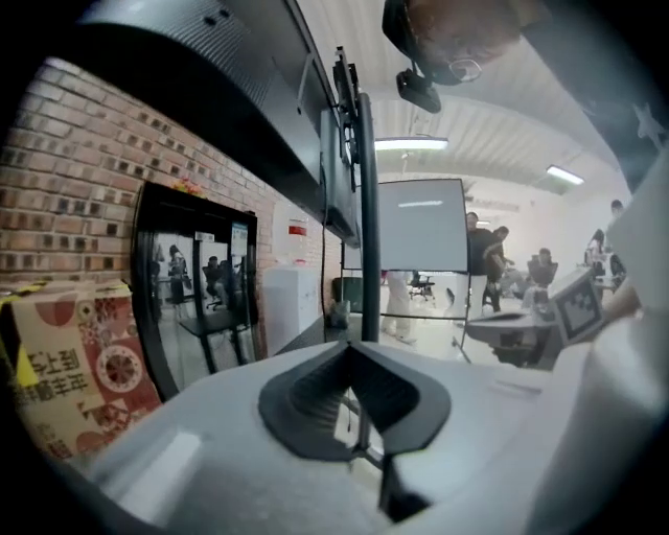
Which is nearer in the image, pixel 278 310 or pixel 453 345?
pixel 278 310

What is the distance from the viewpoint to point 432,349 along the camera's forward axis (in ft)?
4.419

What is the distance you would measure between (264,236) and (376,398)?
1.170 m

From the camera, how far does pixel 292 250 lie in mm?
949

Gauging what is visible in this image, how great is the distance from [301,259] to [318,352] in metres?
0.944

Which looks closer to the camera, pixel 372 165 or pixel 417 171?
pixel 372 165

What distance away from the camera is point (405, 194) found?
4.340 feet

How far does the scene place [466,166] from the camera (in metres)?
2.320

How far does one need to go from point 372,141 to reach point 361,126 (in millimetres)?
64

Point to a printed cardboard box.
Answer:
[72,354]

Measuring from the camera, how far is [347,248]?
1.535 metres

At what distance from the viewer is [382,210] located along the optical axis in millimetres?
1410

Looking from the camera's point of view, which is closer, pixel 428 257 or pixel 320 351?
pixel 320 351

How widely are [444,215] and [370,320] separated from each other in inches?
50.96

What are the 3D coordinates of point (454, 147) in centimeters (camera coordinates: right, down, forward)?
(193.8, -200.8, 191.8)

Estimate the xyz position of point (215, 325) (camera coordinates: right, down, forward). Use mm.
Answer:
(-340, 162, 357)

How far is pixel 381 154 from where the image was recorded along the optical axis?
95.59 inches

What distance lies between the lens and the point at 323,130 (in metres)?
0.323
